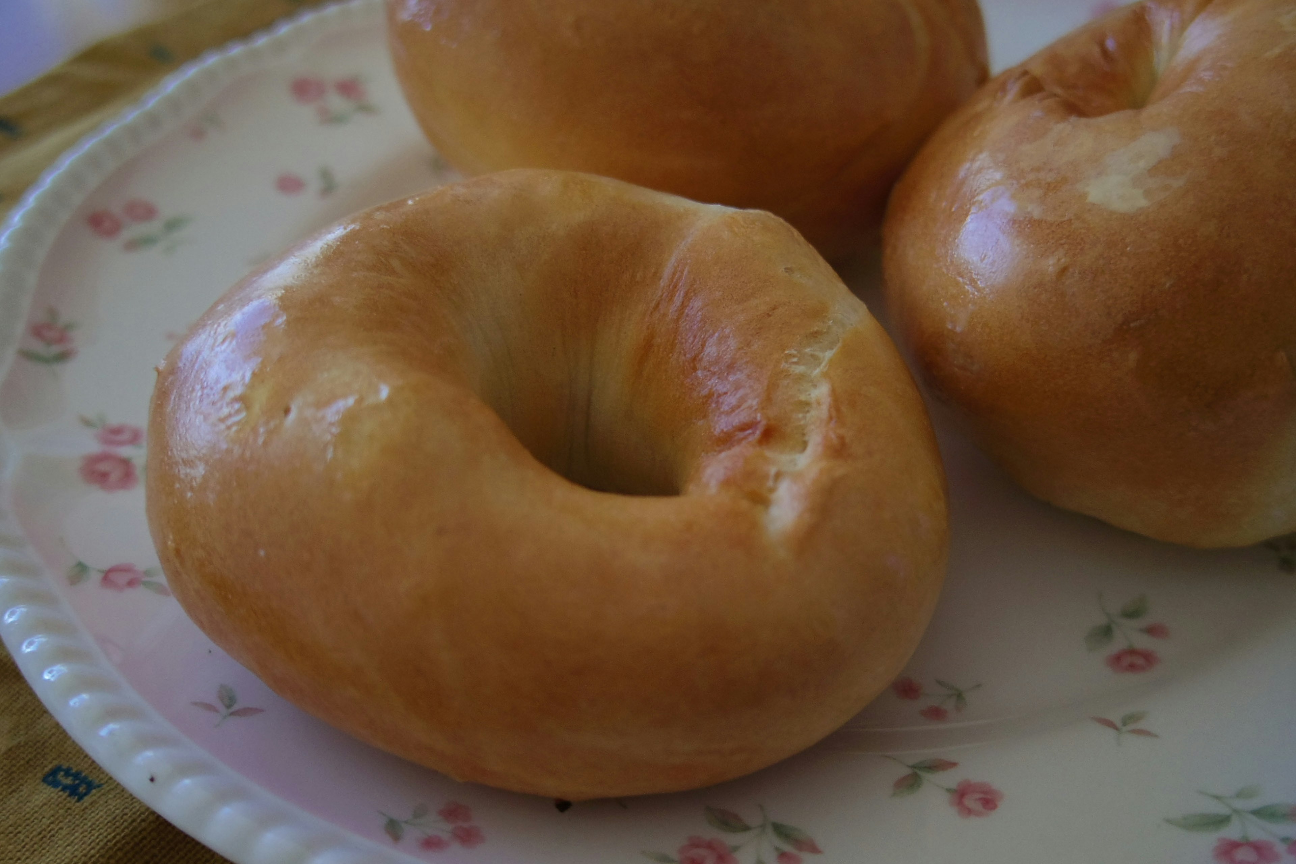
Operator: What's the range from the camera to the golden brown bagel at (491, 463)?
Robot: I'd estimate 0.200 meters.
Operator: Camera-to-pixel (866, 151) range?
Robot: Somewhere near 0.277 meters.
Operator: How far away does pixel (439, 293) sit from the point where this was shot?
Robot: Around 0.226 meters.
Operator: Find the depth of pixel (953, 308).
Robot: 0.240 meters from the camera.
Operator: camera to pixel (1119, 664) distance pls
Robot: The depth is 0.233 meters.
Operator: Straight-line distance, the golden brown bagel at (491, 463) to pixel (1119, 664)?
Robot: Estimated: 0.097 meters.
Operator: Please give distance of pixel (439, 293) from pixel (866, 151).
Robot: 0.088 meters or so.
